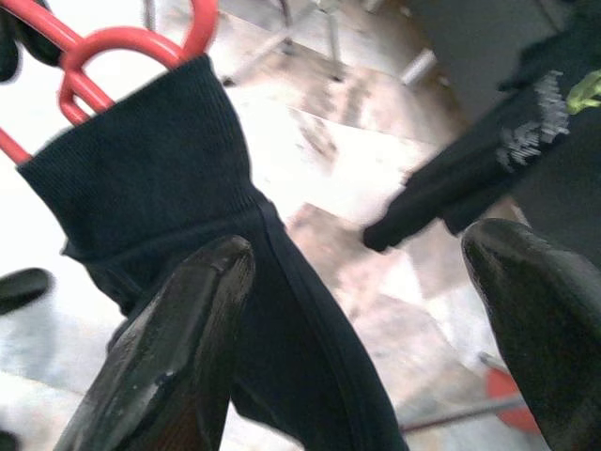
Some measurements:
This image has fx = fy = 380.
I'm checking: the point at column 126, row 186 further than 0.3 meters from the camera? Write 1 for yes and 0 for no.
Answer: 0
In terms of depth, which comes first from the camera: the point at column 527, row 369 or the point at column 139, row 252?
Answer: the point at column 527, row 369
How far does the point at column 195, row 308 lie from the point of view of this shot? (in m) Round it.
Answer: 0.07 meters
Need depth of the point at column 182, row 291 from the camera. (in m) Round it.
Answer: 0.07 meters
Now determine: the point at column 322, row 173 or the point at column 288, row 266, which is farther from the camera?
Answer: the point at column 322, row 173
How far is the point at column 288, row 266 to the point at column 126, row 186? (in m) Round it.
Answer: 0.06 meters
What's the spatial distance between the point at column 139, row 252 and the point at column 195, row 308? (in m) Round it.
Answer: 0.08 meters
